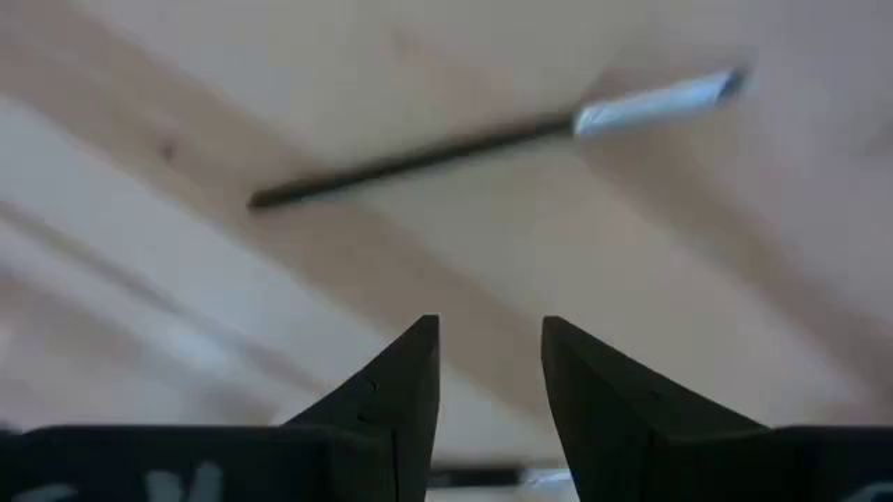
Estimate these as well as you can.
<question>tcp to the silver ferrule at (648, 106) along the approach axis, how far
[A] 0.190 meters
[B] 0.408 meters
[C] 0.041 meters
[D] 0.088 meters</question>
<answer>C</answer>
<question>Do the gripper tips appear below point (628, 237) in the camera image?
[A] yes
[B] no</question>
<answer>A</answer>
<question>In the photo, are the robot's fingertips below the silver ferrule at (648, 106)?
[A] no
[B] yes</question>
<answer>B</answer>
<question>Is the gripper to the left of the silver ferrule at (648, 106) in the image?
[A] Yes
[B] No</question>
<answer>A</answer>
